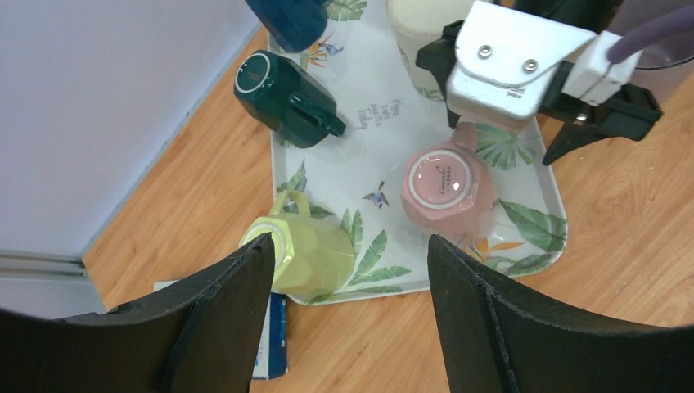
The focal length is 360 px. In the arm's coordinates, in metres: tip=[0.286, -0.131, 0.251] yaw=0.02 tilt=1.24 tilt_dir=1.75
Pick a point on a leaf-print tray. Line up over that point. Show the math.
Leaf-print tray: pixel (348, 172)
Going straight down, the gripper lands at: (449, 284)
Gap right in the image ≈ -0.108 m
Gap up in the image ≈ 0.134 m
Image right, in the arm's axes = (cos(yaw), sin(yaw)) = (cos(0.02), sin(0.02)) = (1.000, 0.020)
Image up, in the arm's axes = (-sin(yaw), cos(yaw)) = (-0.020, 1.000)
Move = gap right * image right + gap up * image up = -0.108 * (1.000, 0.020) + 0.134 * (-0.020, 1.000) = (-0.111, 0.132) m
Target = tip + move = (0.286, -0.131) + (-0.111, 0.132) = (0.175, 0.001) m
Length of the move = sqrt((-0.111)^2 + 0.132^2) = 0.172 m
Lined up already (within 0.02 m)? 0.172 >= 0.02, so no
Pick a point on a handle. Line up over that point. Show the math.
Handle: pixel (331, 124)
Going straight down, the gripper lands at: (449, 284)
Gap right in the image ≈ -0.107 m
Gap up in the image ≈ 0.172 m
Image right, in the arm's axes = (cos(yaw), sin(yaw)) = (cos(0.02), sin(0.02)) = (1.000, 0.020)
Image up, in the arm's axes = (-sin(yaw), cos(yaw)) = (-0.020, 1.000)
Move = gap right * image right + gap up * image up = -0.107 * (1.000, 0.020) + 0.172 * (-0.020, 1.000) = (-0.110, 0.170) m
Target = tip + move = (0.286, -0.131) + (-0.110, 0.170) = (0.176, 0.039) m
Length of the move = sqrt((-0.110)^2 + 0.170^2) = 0.202 m
Lined up already (within 0.02 m)? 0.202 >= 0.02, so no
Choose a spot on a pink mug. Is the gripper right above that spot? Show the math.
Pink mug: pixel (449, 191)
Going straight down, the gripper lands at: (449, 284)
Gap right in the image ≈ 0.024 m
Gap up in the image ≈ 0.059 m
Image right, in the arm's axes = (cos(yaw), sin(yaw)) = (cos(0.02), sin(0.02)) = (1.000, 0.020)
Image up, in the arm's axes = (-sin(yaw), cos(yaw)) = (-0.020, 1.000)
Move = gap right * image right + gap up * image up = 0.024 * (1.000, 0.020) + 0.059 * (-0.020, 1.000) = (0.023, 0.059) m
Target = tip + move = (0.286, -0.131) + (0.023, 0.059) = (0.309, -0.072) m
Length of the move = sqrt(0.023^2 + 0.059^2) = 0.063 m
Lined up (within 0.02 m)? 0.063 >= 0.02, so no
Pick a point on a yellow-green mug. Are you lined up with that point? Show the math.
Yellow-green mug: pixel (314, 249)
Going straight down, the gripper lands at: (449, 284)
Gap right in the image ≈ -0.104 m
Gap up in the image ≈ 0.028 m
Image right, in the arm's axes = (cos(yaw), sin(yaw)) = (cos(0.02), sin(0.02)) = (1.000, 0.020)
Image up, in the arm's axes = (-sin(yaw), cos(yaw)) = (-0.020, 1.000)
Move = gap right * image right + gap up * image up = -0.104 * (1.000, 0.020) + 0.028 * (-0.020, 1.000) = (-0.105, 0.026) m
Target = tip + move = (0.286, -0.131) + (-0.105, 0.026) = (0.181, -0.105) m
Length of the move = sqrt((-0.105)^2 + 0.026^2) = 0.108 m
Lined up (within 0.02 m)? 0.108 >= 0.02, so no
